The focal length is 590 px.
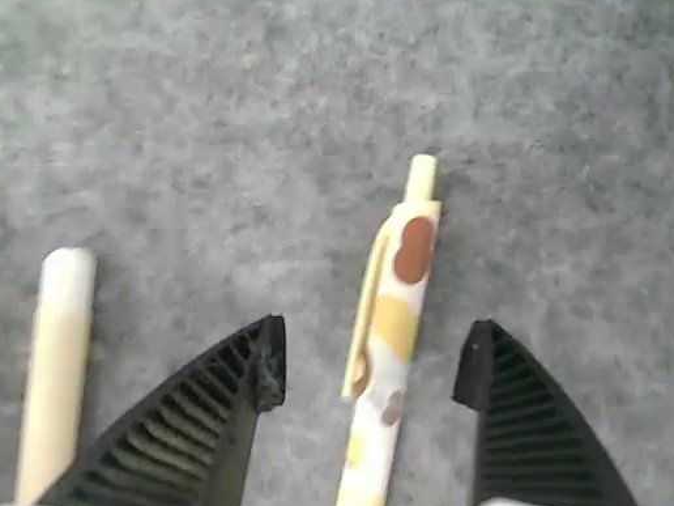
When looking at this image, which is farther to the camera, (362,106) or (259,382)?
(362,106)

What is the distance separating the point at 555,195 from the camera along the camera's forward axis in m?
0.138

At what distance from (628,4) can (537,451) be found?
106mm

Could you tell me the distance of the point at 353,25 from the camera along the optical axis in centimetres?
14.6

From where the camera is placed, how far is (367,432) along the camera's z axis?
135 millimetres

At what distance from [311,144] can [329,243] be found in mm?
25

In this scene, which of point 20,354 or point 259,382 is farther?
point 20,354

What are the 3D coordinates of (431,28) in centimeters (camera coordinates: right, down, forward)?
(2.3, -5.5, 14.3)

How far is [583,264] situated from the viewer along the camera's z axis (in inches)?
5.40

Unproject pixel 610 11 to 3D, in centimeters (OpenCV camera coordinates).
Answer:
(6.4, -5.7, 13.8)

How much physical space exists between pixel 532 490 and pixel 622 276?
0.228 ft

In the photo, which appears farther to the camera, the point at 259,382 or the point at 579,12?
the point at 579,12

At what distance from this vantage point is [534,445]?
9.4 centimetres

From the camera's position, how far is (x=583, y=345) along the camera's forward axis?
0.137 metres

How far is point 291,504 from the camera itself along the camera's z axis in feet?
0.476

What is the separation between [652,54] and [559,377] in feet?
0.255

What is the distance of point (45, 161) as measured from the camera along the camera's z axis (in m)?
0.156

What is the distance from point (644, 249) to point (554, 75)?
1.79 inches

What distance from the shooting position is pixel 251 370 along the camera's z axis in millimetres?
115

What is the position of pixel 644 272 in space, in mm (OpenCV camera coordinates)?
(70, 4, 135)

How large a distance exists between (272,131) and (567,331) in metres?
0.086
